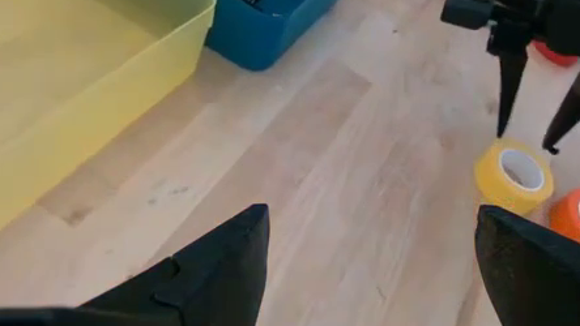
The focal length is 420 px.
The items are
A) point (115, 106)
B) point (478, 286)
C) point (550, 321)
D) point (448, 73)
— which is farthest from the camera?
point (448, 73)

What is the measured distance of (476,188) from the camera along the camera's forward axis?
34.6 centimetres

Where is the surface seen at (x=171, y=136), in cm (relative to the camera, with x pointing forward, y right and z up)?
(30.8, -8.3, 1.9)

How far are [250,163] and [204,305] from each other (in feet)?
0.80

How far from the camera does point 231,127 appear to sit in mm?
325

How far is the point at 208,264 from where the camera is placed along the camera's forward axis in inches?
2.93

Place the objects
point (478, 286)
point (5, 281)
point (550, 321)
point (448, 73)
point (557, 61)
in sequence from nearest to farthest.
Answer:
point (550, 321), point (5, 281), point (478, 286), point (448, 73), point (557, 61)

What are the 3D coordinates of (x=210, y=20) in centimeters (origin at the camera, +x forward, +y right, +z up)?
(30.6, -5.6, 10.3)

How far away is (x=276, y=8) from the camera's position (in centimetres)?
41.3

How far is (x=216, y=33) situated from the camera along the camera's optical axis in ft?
1.13

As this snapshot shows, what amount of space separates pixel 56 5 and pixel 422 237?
0.34m

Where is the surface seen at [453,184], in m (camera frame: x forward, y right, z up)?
(0.344, 0.137, -0.018)

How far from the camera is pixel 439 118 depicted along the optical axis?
38.5 centimetres

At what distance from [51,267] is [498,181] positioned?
312mm

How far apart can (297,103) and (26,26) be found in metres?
0.21

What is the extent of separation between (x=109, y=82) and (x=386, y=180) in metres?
0.20

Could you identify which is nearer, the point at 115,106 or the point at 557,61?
the point at 115,106

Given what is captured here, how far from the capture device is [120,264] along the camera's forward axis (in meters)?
0.25

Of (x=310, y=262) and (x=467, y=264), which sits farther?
(x=467, y=264)

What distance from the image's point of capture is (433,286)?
0.29m

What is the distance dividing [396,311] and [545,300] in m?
0.21

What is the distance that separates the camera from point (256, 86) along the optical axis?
35.2 centimetres
